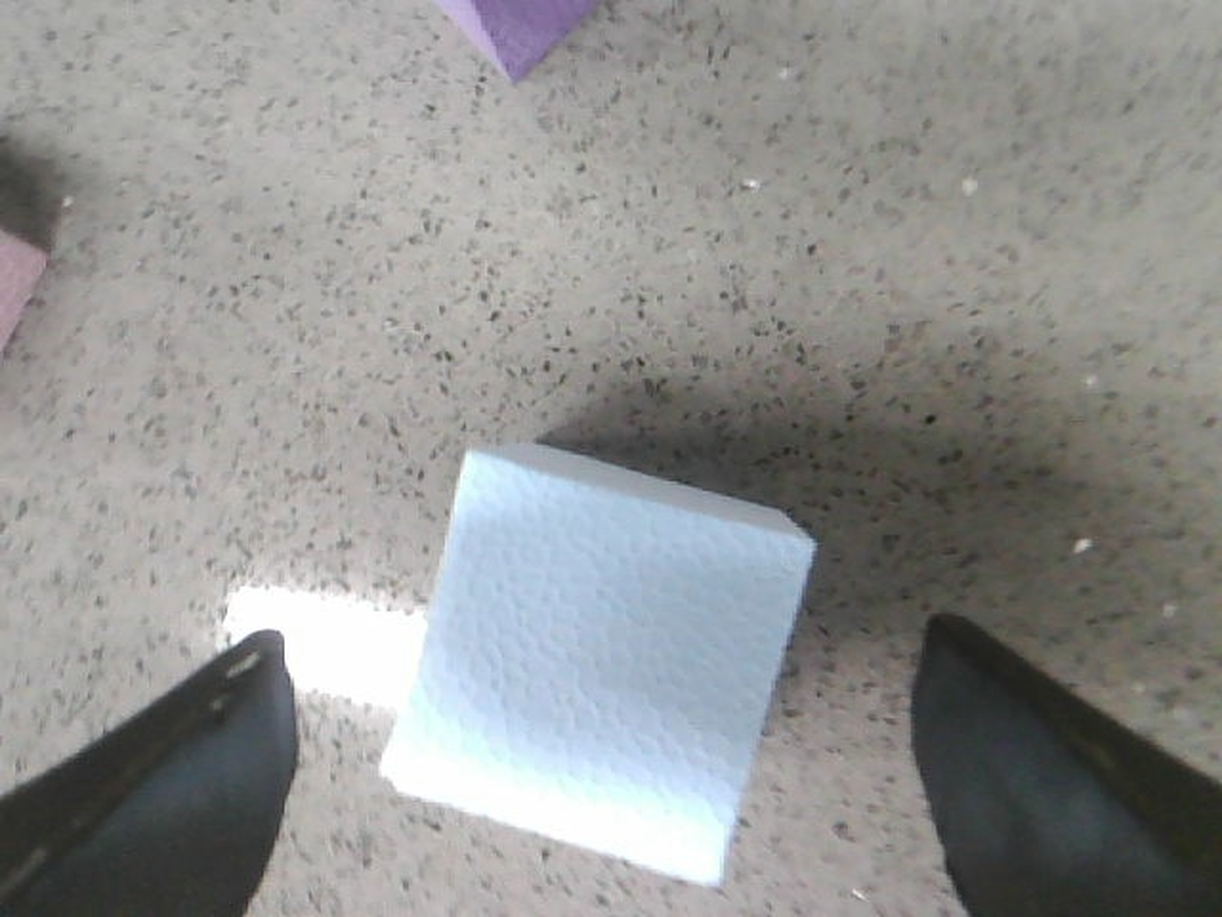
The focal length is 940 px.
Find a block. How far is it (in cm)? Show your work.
Location: (613, 612)
Edges: (430, 609), (766, 705)
Size in pixels = √((766 − 430)² + (705 − 609)²) = 349 px
True size ≈ 5.5 cm
Depth = focal length × true size ÷ size in pixels = 940 × 5.5 ÷ 349 = 14.8 cm
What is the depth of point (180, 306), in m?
0.22
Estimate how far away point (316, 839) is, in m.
0.22
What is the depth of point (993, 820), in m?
0.10
